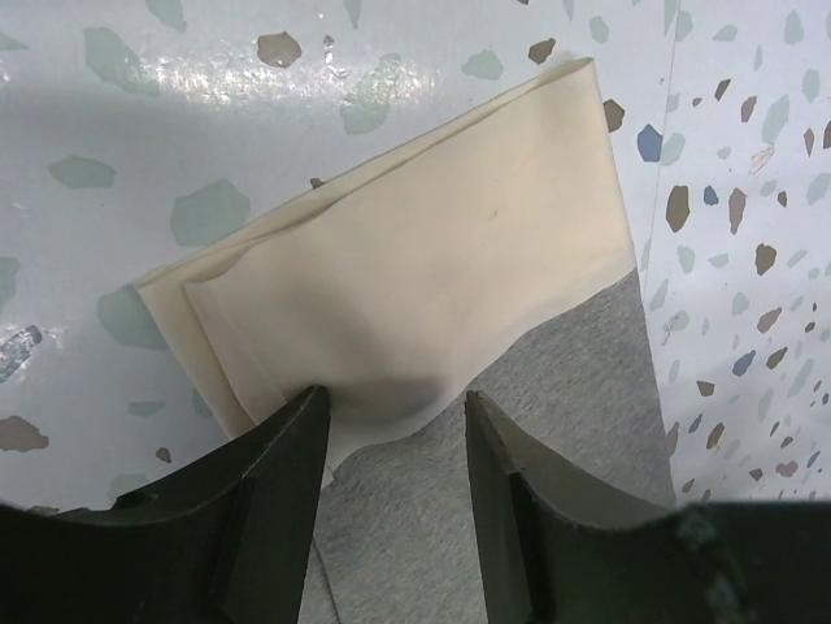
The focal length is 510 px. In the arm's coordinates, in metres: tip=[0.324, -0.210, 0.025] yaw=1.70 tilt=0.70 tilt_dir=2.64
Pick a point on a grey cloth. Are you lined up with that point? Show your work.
Grey cloth: at (575, 380)
Going straight down, the gripper lands at: (382, 387)
Offset right in the picture ≈ 0.086 m
Offset up in the picture ≈ -0.016 m
Picture right, in the arm's axes = (cos(yaw), sin(yaw)) = (cos(1.70), sin(1.70)) = (-0.129, 0.992)
Picture up, in the arm's axes = (-sin(yaw), cos(yaw)) = (-0.992, -0.129)
Move = offset right · picture right + offset up · picture up = 0.086 · (-0.129, 0.992) + (-0.016) · (-0.992, -0.129) = (0.005, 0.087) m
Goal = tip + move = (0.324, -0.210) + (0.005, 0.087) = (0.329, -0.123) m
Distance to move = √(0.005² + 0.087²) = 0.087 m
Lined up (within 0.02 m)? 0.087 ≥ 0.02, so no
